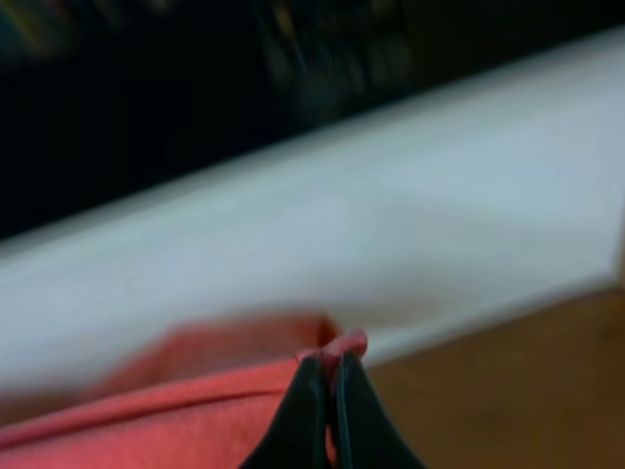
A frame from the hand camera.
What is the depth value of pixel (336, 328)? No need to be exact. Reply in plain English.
23 in.

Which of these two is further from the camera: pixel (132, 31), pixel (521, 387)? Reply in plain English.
Pixel (521, 387) is more distant.

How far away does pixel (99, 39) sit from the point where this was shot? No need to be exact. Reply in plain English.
Its depth is about 15 in.

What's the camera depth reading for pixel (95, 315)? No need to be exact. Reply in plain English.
Around 21 in.

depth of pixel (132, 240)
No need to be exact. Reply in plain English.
Roughly 19 in from the viewpoint.

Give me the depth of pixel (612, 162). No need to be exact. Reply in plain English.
Around 19 in.

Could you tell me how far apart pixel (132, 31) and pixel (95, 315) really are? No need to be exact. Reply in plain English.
Somewhere around 13 in.

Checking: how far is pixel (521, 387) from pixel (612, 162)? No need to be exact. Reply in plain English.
Straight line: 13 in.

